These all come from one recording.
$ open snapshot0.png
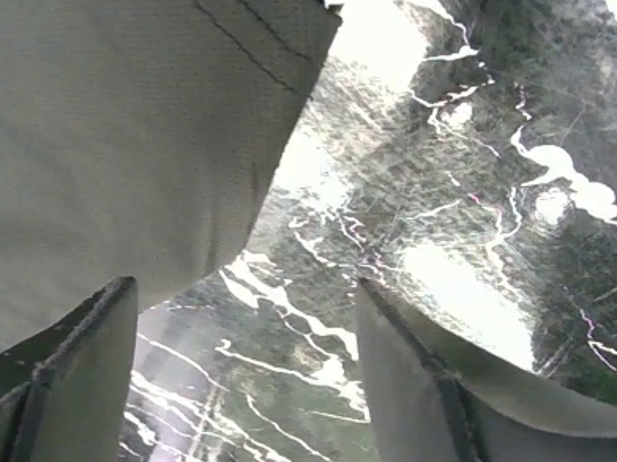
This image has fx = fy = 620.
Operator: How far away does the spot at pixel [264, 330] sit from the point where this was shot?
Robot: 23.5 centimeters
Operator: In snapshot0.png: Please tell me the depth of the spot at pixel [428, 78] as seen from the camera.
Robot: 13.7 centimeters
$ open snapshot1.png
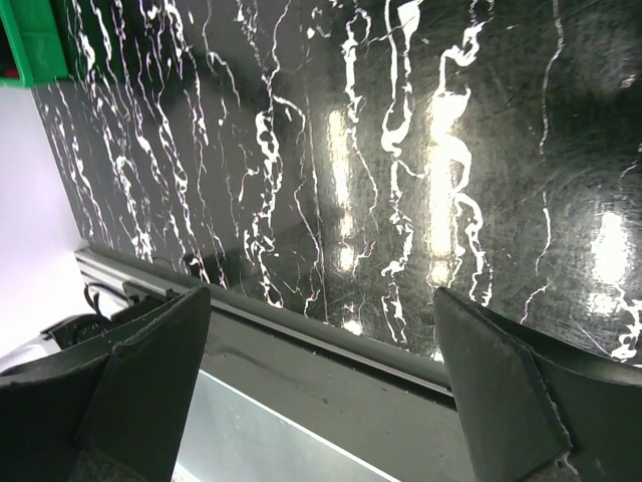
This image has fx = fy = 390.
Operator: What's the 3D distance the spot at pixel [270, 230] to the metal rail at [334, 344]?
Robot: 13.4 centimeters
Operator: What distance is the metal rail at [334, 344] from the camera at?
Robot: 40.2 centimeters
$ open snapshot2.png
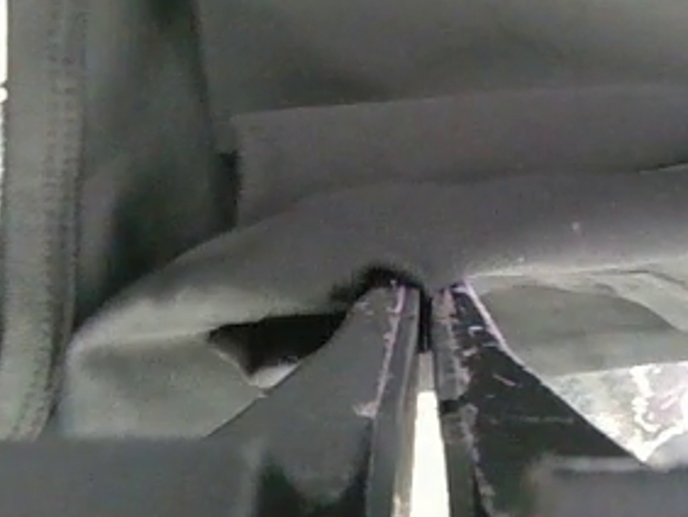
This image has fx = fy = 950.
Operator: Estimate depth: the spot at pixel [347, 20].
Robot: 20.5 centimeters
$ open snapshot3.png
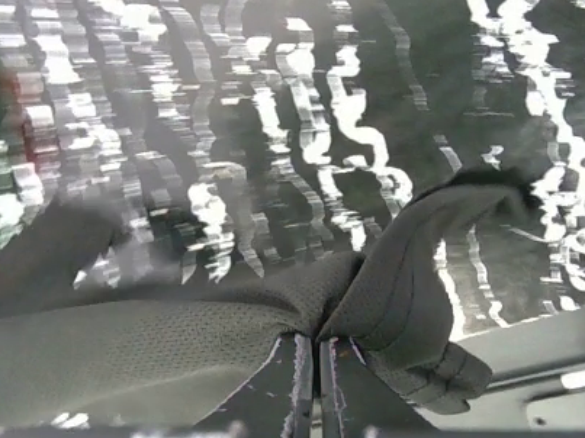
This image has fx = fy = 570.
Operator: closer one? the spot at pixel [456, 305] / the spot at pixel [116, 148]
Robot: the spot at pixel [456, 305]
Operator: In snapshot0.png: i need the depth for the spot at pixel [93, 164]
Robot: 18.3 centimeters
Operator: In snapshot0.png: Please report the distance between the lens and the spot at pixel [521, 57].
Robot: 12.9 centimeters
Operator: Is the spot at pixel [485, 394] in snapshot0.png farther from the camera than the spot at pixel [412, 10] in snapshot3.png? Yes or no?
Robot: no
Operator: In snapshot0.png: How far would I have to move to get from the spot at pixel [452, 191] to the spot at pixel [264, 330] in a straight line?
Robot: 10.3 centimeters
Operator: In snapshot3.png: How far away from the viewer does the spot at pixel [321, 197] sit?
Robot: 47.3 centimeters
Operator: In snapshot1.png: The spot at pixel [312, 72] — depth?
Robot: 30.1 centimeters
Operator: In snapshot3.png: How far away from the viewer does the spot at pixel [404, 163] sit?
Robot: 43.4 centimeters
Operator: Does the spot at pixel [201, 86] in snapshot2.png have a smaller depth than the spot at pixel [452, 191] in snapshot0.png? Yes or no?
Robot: no
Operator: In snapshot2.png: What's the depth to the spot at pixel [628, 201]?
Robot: 23.0 centimeters
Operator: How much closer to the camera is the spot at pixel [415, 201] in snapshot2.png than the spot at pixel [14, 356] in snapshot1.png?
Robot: 25.0 centimeters
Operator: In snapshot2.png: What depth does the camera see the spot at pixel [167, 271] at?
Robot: 20.6 centimeters
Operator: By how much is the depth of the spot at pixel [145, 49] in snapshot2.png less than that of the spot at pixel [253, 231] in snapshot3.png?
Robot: 31.6 centimeters
